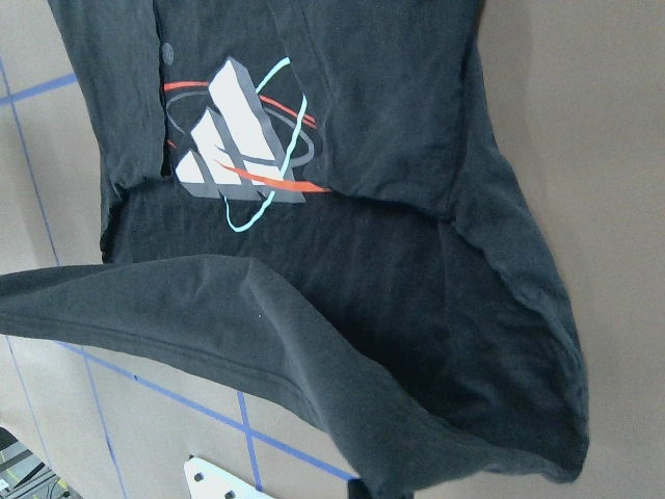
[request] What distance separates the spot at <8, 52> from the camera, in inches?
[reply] The spot at <8, 52> sits about 24.8 in away.
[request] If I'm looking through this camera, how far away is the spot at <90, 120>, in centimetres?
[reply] It's about 53.8 cm away.
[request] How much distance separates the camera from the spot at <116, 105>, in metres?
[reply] The spot at <116, 105> sits about 0.497 m away.
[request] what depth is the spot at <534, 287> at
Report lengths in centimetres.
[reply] It's about 28.1 cm away.
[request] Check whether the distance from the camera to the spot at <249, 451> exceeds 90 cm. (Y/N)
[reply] N
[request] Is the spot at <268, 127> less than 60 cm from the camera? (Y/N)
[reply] Y
